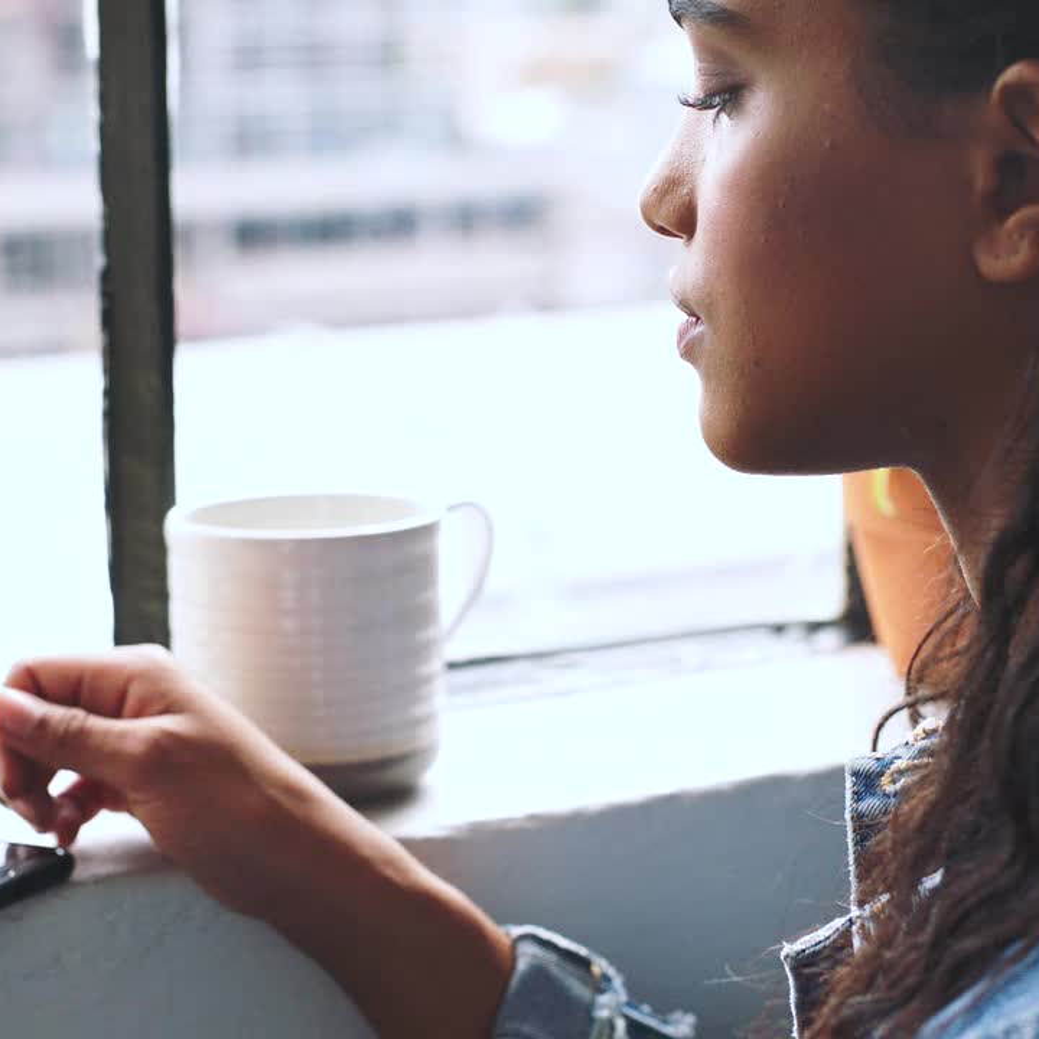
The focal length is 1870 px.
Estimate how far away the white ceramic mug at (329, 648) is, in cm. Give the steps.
Edges: (166, 559), (491, 559)
Real size ~ 16.1 cm
Apparent size = 491 - 166 = 325 px
Distance = focal length * real size / apparent size = 1870 * 16.1 / 325 = 92.6 cm
